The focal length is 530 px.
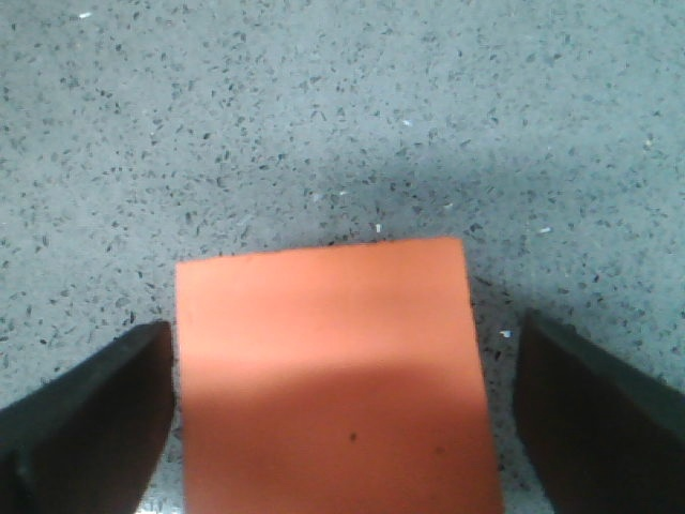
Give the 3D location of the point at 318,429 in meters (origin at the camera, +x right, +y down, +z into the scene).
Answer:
(-0.005, 0.036, 0.098)

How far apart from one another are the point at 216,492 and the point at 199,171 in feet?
0.355

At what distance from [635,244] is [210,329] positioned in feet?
0.483

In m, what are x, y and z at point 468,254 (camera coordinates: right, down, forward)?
(0.041, 0.006, 0.175)

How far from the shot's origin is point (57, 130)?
178 millimetres

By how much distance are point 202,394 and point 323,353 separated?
0.024m

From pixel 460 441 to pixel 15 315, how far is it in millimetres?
137

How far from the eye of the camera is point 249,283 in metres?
0.105

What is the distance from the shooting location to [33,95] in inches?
7.09

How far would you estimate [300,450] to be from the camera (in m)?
0.098

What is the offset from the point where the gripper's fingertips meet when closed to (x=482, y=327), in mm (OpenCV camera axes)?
(45, -4, 53)

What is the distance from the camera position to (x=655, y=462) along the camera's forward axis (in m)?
0.070

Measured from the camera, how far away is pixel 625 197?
184mm

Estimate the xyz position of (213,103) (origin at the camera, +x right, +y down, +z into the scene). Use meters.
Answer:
(-0.045, -0.046, 0.183)

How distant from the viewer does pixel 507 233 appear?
178 millimetres

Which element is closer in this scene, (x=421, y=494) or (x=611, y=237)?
(x=421, y=494)

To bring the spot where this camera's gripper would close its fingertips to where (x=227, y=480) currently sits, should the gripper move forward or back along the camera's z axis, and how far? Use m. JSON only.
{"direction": "back", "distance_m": 0.020}

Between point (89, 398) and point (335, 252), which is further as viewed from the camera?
point (335, 252)

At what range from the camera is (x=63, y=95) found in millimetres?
181

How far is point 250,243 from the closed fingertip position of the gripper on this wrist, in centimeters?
7.0

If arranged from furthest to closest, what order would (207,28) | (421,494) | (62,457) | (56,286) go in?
(207,28), (56,286), (421,494), (62,457)

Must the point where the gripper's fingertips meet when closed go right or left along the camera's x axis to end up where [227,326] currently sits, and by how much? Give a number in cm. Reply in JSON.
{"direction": "left", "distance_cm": 2.2}

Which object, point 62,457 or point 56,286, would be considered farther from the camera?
point 56,286

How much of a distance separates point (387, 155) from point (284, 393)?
10.4 cm

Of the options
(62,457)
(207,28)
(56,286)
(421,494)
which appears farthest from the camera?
(207,28)

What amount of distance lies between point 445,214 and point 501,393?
0.195 feet

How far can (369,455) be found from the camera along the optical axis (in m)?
0.098
